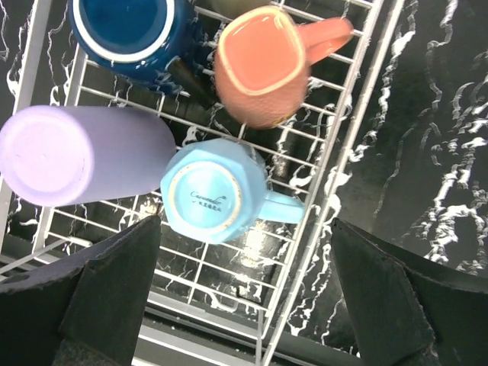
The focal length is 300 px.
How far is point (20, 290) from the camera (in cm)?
6.1
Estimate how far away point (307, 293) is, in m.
0.359
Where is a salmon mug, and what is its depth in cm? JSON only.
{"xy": [267, 53], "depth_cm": 18.4}
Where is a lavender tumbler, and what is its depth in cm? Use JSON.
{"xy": [66, 155], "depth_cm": 17.3}
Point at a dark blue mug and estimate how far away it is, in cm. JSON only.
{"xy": [149, 41], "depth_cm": 20.3}
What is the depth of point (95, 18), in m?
0.203
